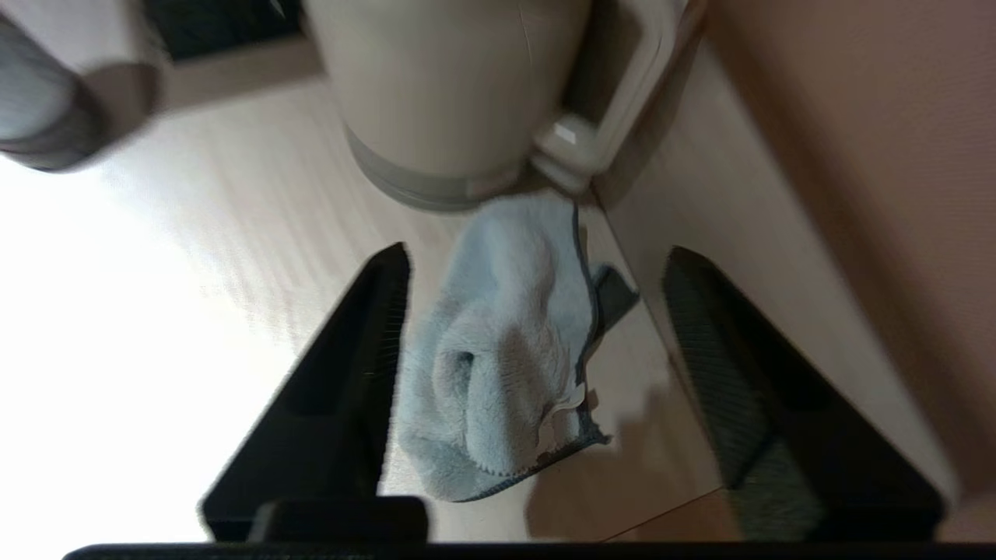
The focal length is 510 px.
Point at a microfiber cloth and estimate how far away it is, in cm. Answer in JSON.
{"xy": [492, 418], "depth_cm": 26.1}
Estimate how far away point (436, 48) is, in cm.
22.8
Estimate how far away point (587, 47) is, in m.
0.271
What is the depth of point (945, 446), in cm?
18.7
